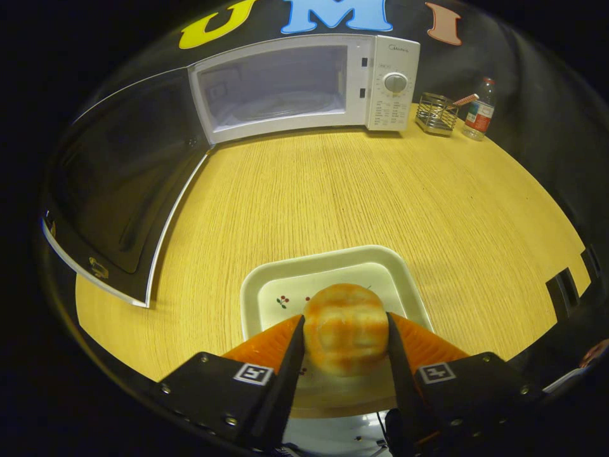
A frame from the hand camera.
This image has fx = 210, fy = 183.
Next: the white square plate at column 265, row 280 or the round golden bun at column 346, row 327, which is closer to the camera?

Pretty sure it's the round golden bun.

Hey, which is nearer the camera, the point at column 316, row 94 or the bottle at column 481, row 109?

The bottle at column 481, row 109 is in front.

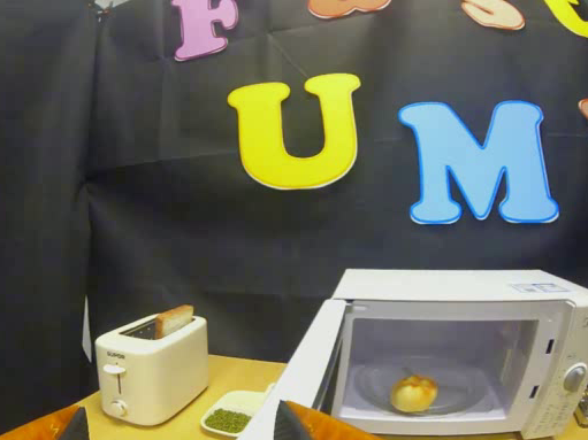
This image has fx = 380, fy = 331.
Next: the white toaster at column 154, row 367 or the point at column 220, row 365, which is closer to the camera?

Pretty sure it's the white toaster at column 154, row 367.

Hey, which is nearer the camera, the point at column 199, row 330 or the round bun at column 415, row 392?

The round bun at column 415, row 392 is in front.

